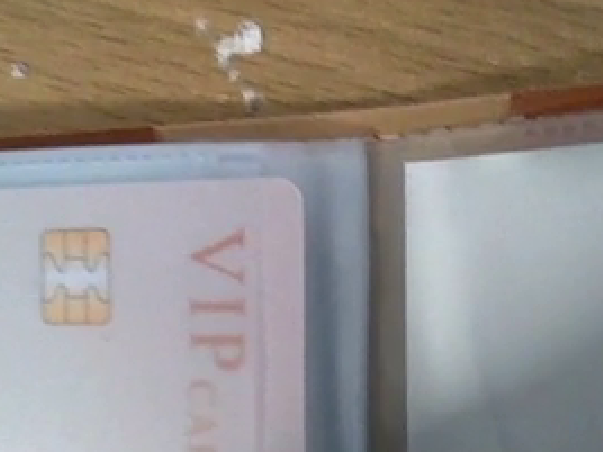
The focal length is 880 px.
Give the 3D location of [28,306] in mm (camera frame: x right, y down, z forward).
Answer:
(-33, 10, 104)

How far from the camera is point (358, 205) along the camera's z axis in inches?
4.06

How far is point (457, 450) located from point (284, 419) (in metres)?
0.02

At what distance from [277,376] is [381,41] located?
0.139 feet

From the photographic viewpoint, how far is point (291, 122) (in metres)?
0.11

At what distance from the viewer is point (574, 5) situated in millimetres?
105

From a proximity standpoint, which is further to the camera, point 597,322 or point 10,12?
point 10,12

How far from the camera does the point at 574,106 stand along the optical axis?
0.10m

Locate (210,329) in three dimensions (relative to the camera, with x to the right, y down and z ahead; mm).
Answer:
(-10, 12, 99)

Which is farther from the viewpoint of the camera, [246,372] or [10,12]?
[10,12]

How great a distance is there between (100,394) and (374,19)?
0.06m

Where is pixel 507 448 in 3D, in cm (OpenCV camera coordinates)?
(2.3, 2.5, 9.9)

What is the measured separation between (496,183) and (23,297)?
57 mm

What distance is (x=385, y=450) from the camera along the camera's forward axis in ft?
0.33

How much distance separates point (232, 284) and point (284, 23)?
0.114ft

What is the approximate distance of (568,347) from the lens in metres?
0.10

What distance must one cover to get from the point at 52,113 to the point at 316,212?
0.04m

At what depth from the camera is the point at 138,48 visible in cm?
11.7

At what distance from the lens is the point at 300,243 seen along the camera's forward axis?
0.10m

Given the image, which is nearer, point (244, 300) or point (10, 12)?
point (244, 300)

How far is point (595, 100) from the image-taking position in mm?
103
